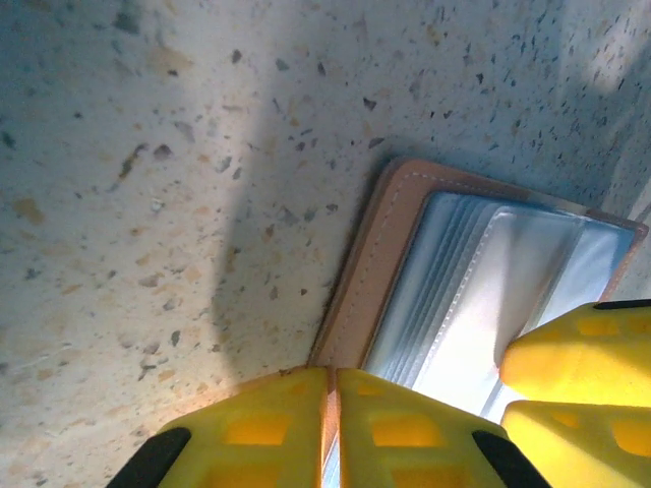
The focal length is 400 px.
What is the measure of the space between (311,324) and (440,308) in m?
0.032

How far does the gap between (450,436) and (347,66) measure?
0.061m

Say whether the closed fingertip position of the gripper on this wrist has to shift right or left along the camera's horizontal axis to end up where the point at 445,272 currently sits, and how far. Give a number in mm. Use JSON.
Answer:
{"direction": "right", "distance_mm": 26}

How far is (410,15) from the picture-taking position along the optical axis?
6.7cm

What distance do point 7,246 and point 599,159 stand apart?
17.0cm

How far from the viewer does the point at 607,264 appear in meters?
0.163

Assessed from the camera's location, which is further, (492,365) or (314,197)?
(492,365)

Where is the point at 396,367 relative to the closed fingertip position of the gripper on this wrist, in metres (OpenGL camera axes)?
(0.016, 0.004, -0.004)

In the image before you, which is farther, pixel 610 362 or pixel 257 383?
pixel 610 362

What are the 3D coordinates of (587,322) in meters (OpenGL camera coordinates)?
(0.085, -0.026, -0.127)

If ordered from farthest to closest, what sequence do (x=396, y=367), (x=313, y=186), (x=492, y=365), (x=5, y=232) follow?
(x=492, y=365) → (x=396, y=367) → (x=313, y=186) → (x=5, y=232)

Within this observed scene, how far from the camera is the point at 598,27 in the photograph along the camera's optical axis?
0.340ft

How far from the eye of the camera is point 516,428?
98 mm

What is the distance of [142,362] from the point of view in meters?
0.065

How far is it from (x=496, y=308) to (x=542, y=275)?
0.025 m

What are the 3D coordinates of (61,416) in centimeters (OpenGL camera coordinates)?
(-4.1, -2.7, -6.0)

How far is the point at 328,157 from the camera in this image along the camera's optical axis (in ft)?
0.228

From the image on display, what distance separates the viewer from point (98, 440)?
0.218 feet

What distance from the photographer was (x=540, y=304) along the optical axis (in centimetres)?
13.5

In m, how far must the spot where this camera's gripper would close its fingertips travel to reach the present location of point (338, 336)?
0.015

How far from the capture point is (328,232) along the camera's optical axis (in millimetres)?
77

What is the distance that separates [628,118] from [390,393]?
139 millimetres

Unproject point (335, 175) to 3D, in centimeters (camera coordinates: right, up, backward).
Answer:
(0.2, 1.2, -7.2)

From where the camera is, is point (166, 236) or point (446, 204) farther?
point (446, 204)

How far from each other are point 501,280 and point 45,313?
102mm

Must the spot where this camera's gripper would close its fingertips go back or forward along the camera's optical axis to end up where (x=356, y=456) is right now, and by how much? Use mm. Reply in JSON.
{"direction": "back", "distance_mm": 37}

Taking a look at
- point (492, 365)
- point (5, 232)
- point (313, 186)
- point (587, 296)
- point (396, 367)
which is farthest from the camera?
point (587, 296)
